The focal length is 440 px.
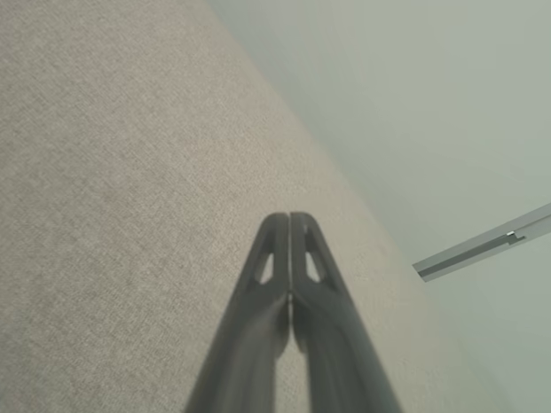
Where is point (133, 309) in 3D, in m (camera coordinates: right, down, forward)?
(-0.060, 0.044, 0.191)

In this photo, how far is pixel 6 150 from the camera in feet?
0.582

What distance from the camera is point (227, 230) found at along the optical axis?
25.9 centimetres

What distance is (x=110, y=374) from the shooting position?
0.173m

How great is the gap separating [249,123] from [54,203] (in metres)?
0.193

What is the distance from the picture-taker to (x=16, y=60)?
0.652 ft

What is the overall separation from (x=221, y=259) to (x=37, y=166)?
0.102 m

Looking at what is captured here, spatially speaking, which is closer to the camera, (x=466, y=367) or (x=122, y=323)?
(x=122, y=323)

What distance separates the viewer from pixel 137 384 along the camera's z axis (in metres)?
0.180

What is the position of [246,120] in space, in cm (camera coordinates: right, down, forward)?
(-2.3, -6.9, 34.8)

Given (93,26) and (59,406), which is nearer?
(59,406)

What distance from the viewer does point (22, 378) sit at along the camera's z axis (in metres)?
0.152

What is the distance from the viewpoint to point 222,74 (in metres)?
0.357

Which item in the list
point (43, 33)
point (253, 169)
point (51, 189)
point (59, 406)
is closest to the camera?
point (59, 406)

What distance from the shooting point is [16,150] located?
180 mm

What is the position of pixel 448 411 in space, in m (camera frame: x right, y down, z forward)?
(0.159, 0.189, 0.392)

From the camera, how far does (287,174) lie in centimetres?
35.8

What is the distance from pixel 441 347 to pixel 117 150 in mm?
393

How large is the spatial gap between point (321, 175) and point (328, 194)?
0.024 meters

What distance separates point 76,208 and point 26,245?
0.027 metres

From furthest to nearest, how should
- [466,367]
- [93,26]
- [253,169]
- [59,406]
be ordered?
1. [466,367]
2. [253,169]
3. [93,26]
4. [59,406]

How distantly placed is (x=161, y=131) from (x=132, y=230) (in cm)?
7.3

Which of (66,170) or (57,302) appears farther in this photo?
(66,170)
